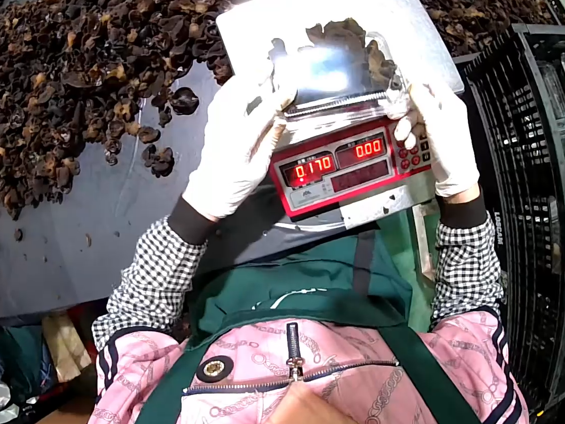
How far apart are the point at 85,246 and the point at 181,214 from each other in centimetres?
32.0

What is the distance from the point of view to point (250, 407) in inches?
7.09

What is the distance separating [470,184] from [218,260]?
1.271 feet

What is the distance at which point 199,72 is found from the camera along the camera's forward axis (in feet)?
1.577

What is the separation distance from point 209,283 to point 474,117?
1.827 ft

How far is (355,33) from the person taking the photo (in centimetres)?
30.9

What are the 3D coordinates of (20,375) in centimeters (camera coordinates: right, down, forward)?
(-75.5, 50.8, 57.4)

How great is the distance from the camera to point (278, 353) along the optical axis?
24.5 cm

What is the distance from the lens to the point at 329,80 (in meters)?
0.310

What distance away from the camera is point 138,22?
1.380 feet

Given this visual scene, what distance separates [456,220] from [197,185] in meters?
0.304

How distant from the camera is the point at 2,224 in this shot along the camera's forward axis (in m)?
0.543

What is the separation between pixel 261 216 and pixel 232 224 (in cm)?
5.0

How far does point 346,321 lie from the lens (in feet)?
0.921

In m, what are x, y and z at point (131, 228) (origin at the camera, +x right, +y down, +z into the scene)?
(-0.269, 0.032, 0.511)

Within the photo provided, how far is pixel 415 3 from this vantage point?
0.339 m

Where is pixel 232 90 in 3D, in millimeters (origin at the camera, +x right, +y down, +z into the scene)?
(-51, -128, 307)
